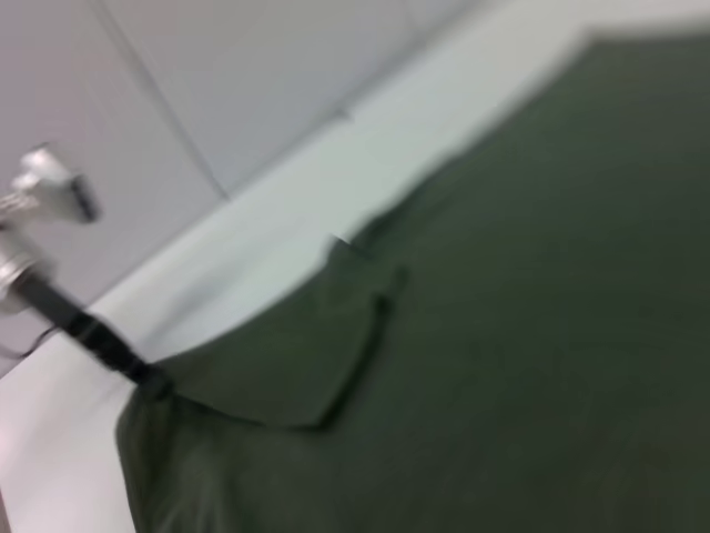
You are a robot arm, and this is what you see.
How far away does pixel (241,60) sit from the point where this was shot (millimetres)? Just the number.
935
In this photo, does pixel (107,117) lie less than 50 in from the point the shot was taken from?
Yes
